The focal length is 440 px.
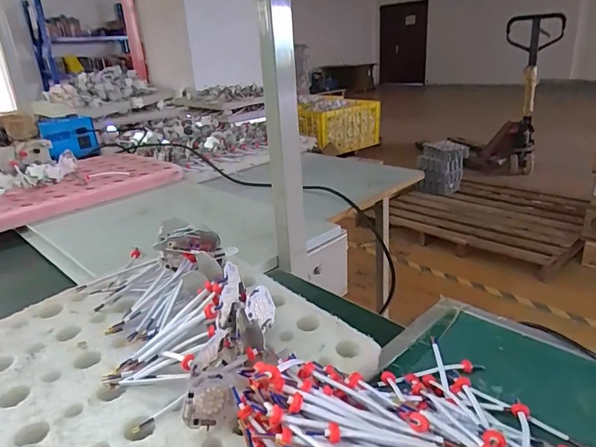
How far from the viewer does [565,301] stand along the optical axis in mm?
1890

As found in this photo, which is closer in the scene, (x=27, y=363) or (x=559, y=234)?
(x=27, y=363)

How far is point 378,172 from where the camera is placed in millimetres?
1200

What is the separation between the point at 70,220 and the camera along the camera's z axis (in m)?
0.985

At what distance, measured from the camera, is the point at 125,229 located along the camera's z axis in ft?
3.336

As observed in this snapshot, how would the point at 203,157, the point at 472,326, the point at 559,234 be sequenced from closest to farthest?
the point at 472,326
the point at 203,157
the point at 559,234

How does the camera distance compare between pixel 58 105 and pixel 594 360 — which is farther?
pixel 58 105

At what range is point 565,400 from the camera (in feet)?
1.454

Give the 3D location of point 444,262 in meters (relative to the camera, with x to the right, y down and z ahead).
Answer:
(0.750, 0.201, 2.231)

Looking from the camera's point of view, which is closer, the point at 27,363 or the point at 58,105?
the point at 27,363

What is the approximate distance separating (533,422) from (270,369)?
0.886ft

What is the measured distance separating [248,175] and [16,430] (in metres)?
1.002

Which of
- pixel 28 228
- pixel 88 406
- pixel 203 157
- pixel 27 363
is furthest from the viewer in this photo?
pixel 203 157

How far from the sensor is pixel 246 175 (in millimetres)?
1339

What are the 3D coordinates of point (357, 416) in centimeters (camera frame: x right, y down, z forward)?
(4.2, 13.6, 30.9)

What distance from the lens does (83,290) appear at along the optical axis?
566 millimetres

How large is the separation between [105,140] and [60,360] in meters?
1.250

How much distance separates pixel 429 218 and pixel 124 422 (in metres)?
2.413

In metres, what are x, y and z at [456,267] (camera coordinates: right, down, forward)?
(0.799, 0.223, 2.195)

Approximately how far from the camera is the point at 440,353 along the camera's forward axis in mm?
504

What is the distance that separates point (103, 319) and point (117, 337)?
0.051m

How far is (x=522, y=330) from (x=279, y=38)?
0.492 meters

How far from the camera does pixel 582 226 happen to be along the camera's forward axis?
2.166 metres
